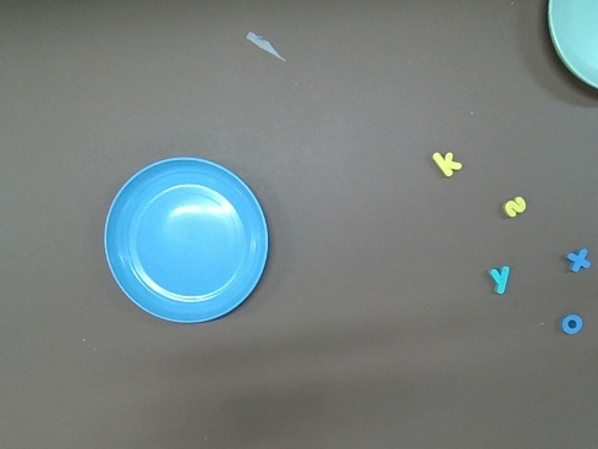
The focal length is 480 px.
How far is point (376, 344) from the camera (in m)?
0.60
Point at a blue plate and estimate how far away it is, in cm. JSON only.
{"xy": [187, 228], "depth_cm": 58.6}
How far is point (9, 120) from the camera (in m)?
0.58
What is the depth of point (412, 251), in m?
0.59
